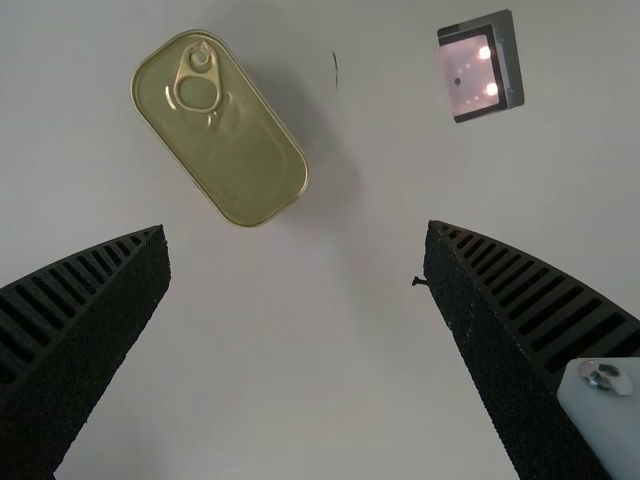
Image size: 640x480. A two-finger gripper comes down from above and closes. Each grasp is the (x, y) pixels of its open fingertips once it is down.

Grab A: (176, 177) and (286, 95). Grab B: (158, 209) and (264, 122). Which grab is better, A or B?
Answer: A

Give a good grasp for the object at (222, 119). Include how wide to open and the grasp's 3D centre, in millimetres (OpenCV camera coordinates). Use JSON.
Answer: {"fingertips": [[179, 176], [283, 96]], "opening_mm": 79, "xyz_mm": [-54, -62, 234]}

